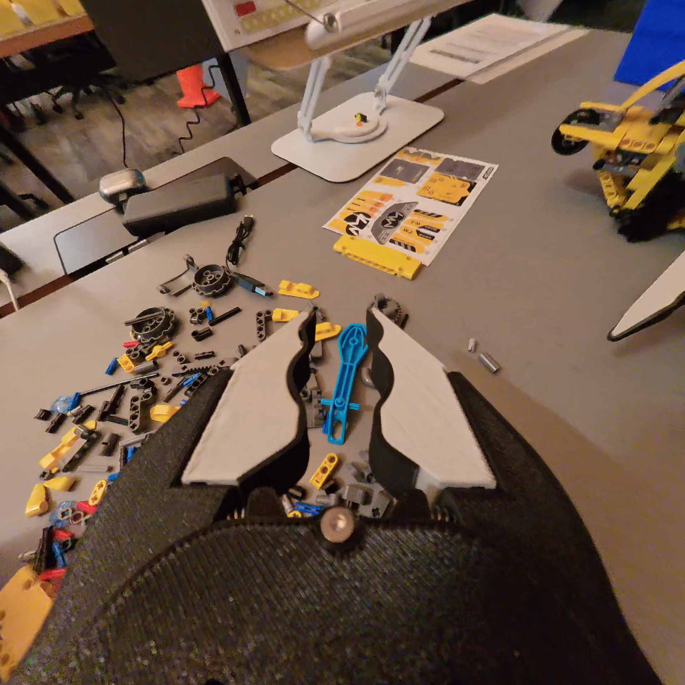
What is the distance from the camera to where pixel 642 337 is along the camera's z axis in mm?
219

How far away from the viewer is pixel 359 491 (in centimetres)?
17.8

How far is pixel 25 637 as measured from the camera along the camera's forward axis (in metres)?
0.157

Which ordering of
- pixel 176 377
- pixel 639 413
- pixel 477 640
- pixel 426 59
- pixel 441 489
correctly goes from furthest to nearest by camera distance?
pixel 426 59 → pixel 176 377 → pixel 639 413 → pixel 441 489 → pixel 477 640

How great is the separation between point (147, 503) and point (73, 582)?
1.4 centimetres

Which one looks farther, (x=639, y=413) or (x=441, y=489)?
(x=639, y=413)

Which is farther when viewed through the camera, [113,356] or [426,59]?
[426,59]

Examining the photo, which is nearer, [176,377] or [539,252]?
[176,377]

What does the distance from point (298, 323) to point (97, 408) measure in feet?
0.732

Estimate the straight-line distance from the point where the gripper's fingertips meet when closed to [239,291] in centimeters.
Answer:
17.3

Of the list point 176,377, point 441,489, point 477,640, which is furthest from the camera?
point 176,377

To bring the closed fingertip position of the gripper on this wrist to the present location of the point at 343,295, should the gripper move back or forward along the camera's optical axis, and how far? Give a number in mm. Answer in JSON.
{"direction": "forward", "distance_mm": 119}

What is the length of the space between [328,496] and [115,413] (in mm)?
186

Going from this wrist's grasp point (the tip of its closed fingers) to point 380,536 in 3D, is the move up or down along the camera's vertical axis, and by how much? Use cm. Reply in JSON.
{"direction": "down", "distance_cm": 4.8}

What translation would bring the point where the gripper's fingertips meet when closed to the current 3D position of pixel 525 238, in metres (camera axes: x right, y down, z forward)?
(0.181, -0.088, 0.131)

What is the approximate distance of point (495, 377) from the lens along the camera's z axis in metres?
0.216

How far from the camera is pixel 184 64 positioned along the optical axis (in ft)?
0.724

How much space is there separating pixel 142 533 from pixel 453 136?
50.5cm

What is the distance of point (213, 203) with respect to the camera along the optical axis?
0.340 meters

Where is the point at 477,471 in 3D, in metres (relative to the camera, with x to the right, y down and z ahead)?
(0.031, 0.029, 0.065)

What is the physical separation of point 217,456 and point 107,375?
0.255m

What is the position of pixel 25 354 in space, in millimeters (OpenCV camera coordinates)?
(-301, 12, 273)

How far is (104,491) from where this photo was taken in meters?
0.198

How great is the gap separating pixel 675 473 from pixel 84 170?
3.080 m

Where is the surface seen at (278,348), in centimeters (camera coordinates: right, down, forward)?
(-2.3, 0.2, 10.5)

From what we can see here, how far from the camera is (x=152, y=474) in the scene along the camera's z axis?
6.4 centimetres

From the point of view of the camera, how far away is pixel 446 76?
496 millimetres
